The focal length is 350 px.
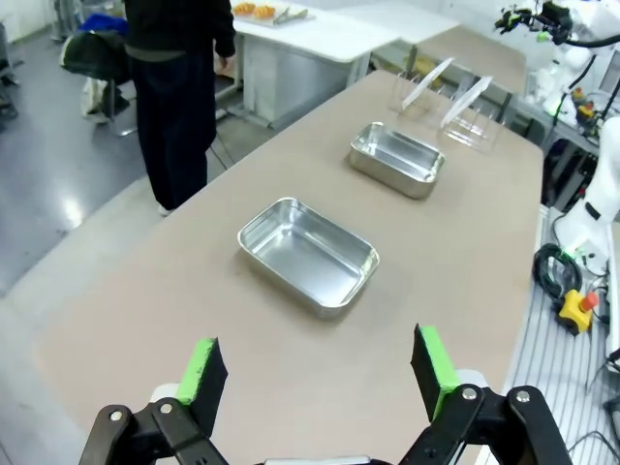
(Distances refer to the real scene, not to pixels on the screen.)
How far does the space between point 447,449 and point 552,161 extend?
8.578ft

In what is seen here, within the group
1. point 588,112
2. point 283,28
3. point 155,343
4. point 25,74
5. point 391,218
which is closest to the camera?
point 155,343

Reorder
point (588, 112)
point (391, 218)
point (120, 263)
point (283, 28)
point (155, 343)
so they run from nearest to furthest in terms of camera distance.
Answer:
point (155, 343), point (120, 263), point (391, 218), point (283, 28), point (588, 112)

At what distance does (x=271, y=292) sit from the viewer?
0.504 metres

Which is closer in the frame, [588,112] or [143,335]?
[143,335]

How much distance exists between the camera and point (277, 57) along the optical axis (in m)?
2.051

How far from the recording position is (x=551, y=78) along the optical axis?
5.750 feet

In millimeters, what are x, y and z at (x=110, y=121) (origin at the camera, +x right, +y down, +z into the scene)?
(-1476, -860, 2220)

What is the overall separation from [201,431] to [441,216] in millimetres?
640

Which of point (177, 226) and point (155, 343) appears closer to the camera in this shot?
point (155, 343)

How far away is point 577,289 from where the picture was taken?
0.715 m

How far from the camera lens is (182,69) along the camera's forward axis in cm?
96.2

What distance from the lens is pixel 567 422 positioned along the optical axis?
0.515 m

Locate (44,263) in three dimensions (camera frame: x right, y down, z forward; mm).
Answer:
(-1380, 132, 1454)

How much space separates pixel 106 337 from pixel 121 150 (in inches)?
79.33

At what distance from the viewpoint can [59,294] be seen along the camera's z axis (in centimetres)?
136.5

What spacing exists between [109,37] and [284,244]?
187.1 cm

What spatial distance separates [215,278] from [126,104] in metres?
2.106

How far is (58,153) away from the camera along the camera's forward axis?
1987mm

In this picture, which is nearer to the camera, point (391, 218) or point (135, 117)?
point (391, 218)

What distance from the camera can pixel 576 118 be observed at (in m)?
1.515

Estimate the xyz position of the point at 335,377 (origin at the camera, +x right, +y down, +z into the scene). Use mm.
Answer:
(33, 181, 431)

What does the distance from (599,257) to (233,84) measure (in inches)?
104.20
